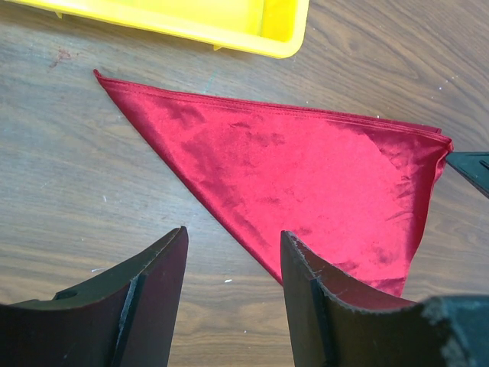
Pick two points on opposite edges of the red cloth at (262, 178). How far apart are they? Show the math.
True size ≈ 17.7 cm
Endpoints: (250, 252), (275, 104)
Size in pixels = √((275 − 250)² + (252 − 104)²) = 150 px
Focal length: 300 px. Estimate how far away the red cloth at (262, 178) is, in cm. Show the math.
Depth = focal length × true size / size in pixels = 300 × 17.7 / 150 = 35.4 cm
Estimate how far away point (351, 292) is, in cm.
7.5
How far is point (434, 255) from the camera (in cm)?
51.9
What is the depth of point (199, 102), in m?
0.29
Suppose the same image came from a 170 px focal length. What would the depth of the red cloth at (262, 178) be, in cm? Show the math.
Depth = focal length × true size / size in pixels = 170 × 17.7 / 150 = 20.1 cm
